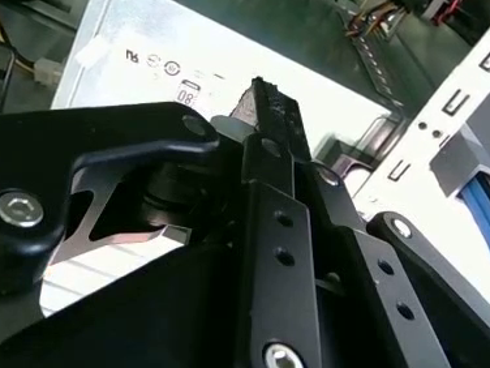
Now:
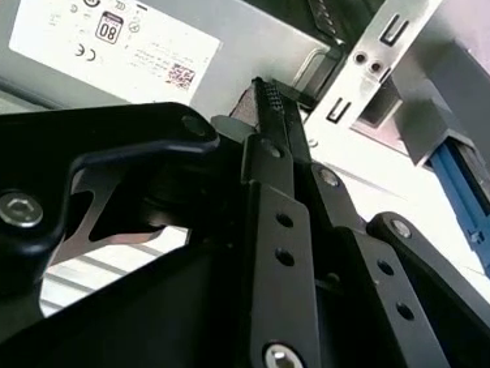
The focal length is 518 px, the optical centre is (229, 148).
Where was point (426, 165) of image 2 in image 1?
[458, 197]
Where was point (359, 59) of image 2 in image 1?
[420, 126]
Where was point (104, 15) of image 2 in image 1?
[183, 82]
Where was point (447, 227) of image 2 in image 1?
[472, 251]
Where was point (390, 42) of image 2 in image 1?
[451, 112]
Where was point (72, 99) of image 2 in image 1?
hidden
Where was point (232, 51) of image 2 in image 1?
hidden
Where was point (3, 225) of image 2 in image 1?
on the gripper
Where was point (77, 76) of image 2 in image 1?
hidden
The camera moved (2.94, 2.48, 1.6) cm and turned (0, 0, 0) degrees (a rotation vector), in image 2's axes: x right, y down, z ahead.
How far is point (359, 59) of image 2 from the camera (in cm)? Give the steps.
Same point in image 1: (420, 126)
Lens distortion: small
Corrected for the turn = (420, 126) rotated by (0, 0, 0) degrees = (420, 126)
Disparity in y = 126 - 59 = 67 px
Pixels from centre = 126 - 148 = -22 px
Depth = (focal length * move down - pixels from centre * move ahead) / disparity = (518 * 2.48 - (-22) * 1.6) / 67 = (1284.64 - (-35.2)) / 67 = 1319.84 / 67 = 19.7 cm
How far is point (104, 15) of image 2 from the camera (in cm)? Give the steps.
Same point in image 1: (183, 82)
Lens distortion: small
Corrected for the turn = (183, 82) rotated by (0, 0, 0) degrees = (183, 82)
Disparity in x = 183 - 104 = 79 px
Pixels from centre = 183 - 229 = -46 px
Depth = (focal length * move right - pixels from centre * move ahead) / disparity = (518 * 2.94 - (-46) * 1.6) / 79 = (1522.92 - (-73.6)) / 79 = 1596.52 / 79 = 20.2 cm
